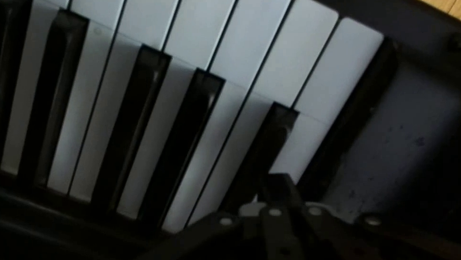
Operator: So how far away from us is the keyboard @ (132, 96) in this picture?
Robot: The camera is 17.8 centimeters from the keyboard @ (132, 96).
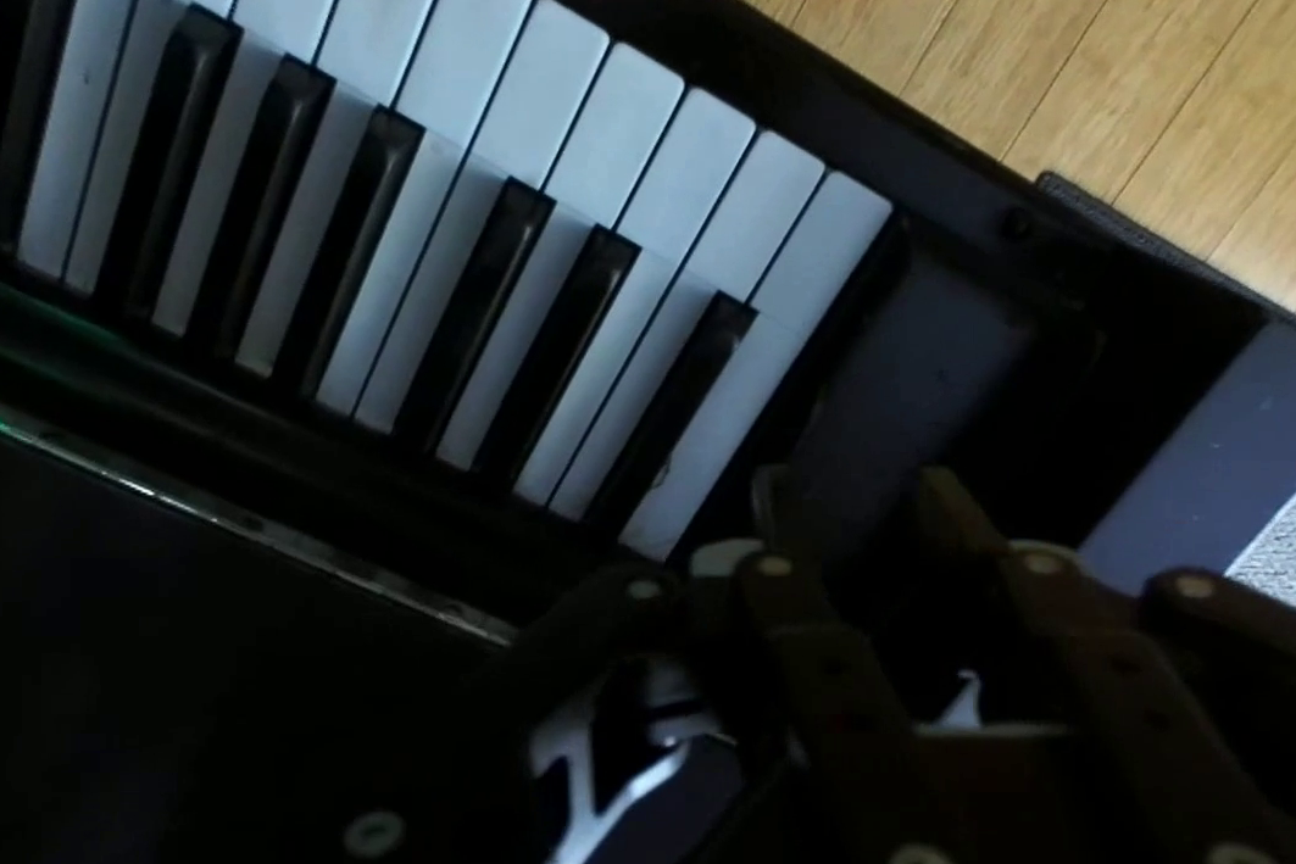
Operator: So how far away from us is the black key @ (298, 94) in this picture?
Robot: The camera is 25.0 centimeters from the black key @ (298, 94).
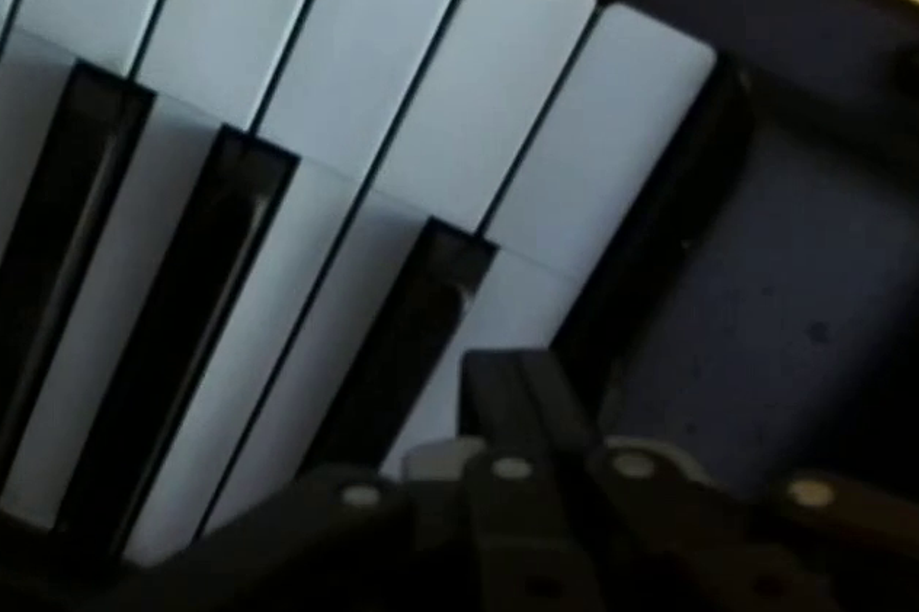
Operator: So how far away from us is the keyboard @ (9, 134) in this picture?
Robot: The camera is 20.0 centimeters from the keyboard @ (9, 134).
